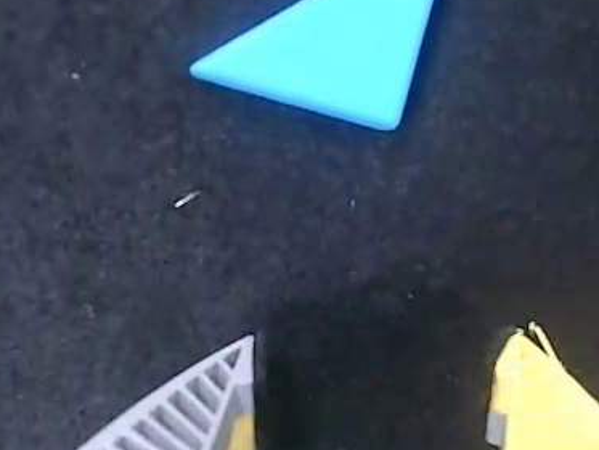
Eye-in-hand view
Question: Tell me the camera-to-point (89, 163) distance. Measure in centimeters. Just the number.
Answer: 12.1

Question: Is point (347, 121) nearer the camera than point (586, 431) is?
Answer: no

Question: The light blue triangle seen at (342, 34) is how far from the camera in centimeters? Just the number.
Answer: 11.8

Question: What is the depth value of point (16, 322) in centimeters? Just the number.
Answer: 12.3

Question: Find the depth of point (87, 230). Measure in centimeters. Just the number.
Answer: 12.2

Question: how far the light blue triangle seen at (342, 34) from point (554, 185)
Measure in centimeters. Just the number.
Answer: 4.4

